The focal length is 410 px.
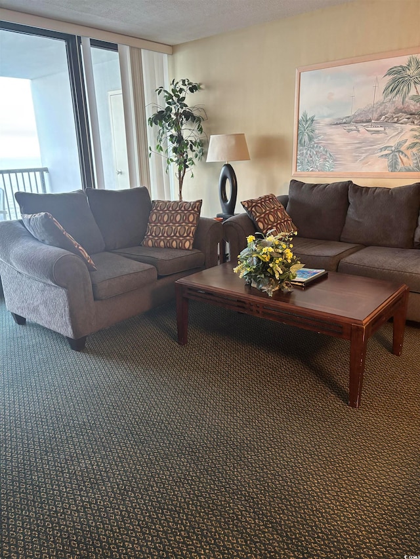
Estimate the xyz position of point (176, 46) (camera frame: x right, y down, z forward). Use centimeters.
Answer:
(-40, -282, 502)

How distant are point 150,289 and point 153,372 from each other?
2.85 ft

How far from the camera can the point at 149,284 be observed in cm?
320

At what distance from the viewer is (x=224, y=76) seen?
4.69 meters

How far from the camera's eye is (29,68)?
18.0ft

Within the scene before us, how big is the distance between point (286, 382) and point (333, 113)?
282 centimetres

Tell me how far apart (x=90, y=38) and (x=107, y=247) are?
7.92ft

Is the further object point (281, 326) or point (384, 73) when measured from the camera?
point (384, 73)

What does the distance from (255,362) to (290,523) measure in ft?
3.83

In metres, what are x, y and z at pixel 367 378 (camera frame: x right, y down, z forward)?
(0.88, 0.55, 2.32)

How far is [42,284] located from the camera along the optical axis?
281 cm

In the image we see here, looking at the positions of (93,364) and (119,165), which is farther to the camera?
(119,165)

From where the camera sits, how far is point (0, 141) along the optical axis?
16.0 feet

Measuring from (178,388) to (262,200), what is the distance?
2.09 meters

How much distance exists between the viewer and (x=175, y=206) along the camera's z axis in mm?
3777

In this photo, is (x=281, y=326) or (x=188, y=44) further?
(x=188, y=44)

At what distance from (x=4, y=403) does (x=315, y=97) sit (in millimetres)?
3721

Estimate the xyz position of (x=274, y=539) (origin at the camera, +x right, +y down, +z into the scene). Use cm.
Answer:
(22, 87, 138)

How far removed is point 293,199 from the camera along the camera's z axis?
13.1 feet

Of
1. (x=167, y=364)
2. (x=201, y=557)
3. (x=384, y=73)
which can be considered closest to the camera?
(x=201, y=557)

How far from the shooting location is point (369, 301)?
87.8 inches

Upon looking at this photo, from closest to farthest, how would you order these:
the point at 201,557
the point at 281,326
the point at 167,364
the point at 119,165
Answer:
the point at 201,557, the point at 167,364, the point at 281,326, the point at 119,165

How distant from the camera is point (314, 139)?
13.6ft
